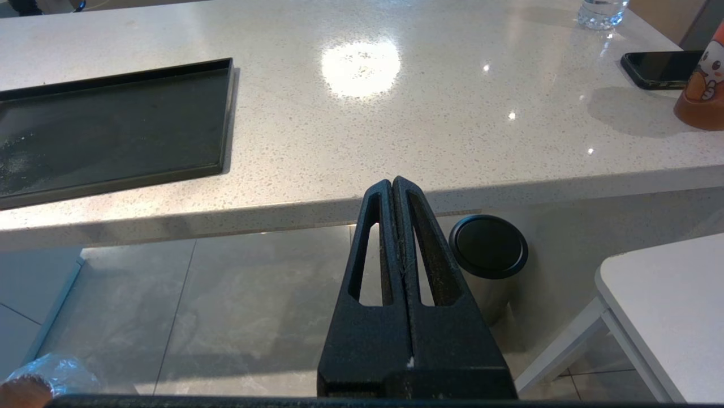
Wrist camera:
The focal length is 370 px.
**Depth to the dark grey cylinder at (488, 250), please.
Options: 94.3 cm | 52.9 cm | 29.7 cm**
94.3 cm

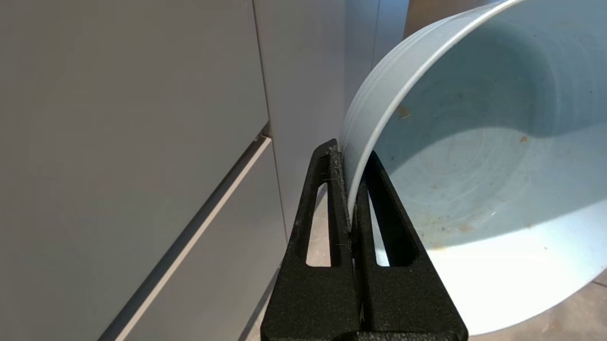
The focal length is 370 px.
**Depth to point (237, 134), please.
Options: 76.3 cm | 42.5 cm | 23.7 cm**
42.5 cm

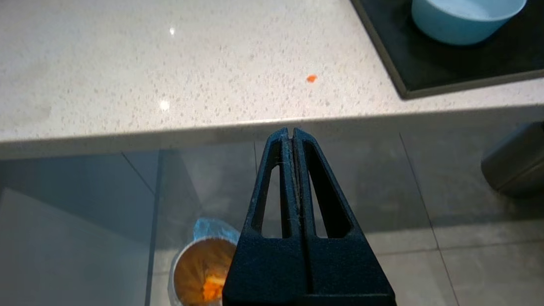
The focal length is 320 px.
**Depth to the trash bin at (196, 283), please.
Options: 90.9 cm | 180.4 cm**
90.9 cm

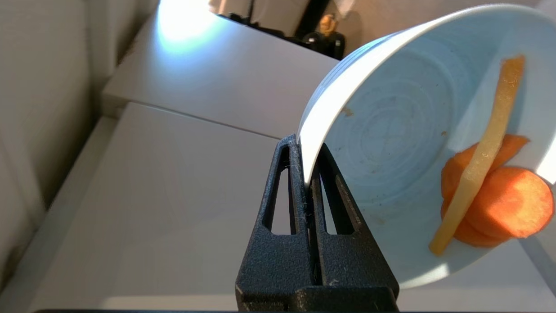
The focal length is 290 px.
**Depth to point (221, 233), please.
Options: 21.2 cm | 71.2 cm | 31.7 cm | 47.5 cm**
31.7 cm

